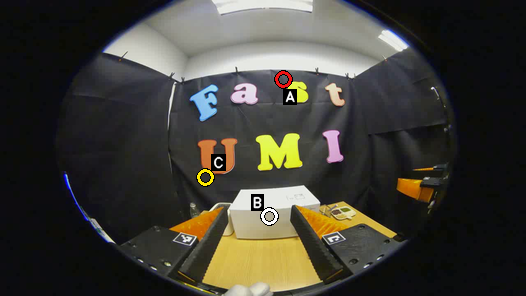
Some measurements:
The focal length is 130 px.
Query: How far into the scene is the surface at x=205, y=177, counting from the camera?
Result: 0.899 metres.
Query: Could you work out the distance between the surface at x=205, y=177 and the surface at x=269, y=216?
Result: 0.619 metres.
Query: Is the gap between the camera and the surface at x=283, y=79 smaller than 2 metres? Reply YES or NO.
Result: YES.
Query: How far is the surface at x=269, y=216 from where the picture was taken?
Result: 0.480 metres.
